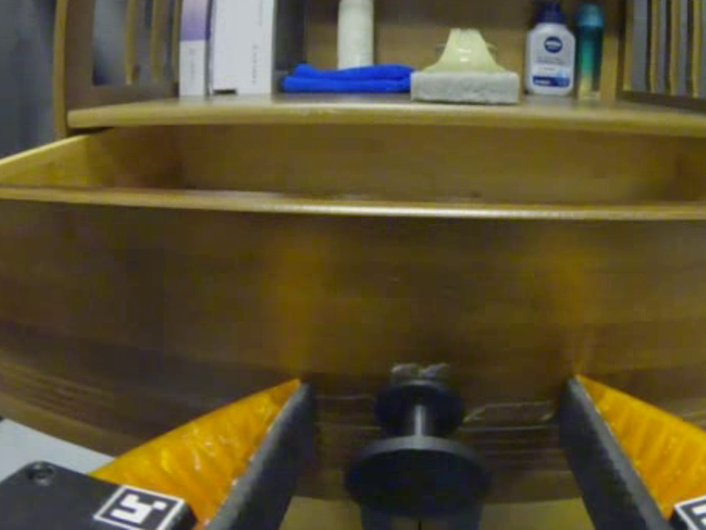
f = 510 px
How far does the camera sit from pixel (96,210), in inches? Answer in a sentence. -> In camera coordinates, pixel (96,210) has a depth of 5.8 inches.
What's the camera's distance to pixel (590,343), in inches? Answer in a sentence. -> The distance between the lens and pixel (590,343) is 5.6 inches.
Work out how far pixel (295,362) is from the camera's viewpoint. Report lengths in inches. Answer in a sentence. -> Pixel (295,362) sits 6.3 inches from the camera.
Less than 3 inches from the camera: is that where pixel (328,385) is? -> Nope.
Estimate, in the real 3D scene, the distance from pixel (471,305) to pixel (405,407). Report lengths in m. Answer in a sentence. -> The estimated distance from pixel (405,407) to pixel (471,305) is 0.041 meters.
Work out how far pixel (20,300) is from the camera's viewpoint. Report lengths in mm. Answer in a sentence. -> In camera coordinates, pixel (20,300) has a depth of 172 millimeters.
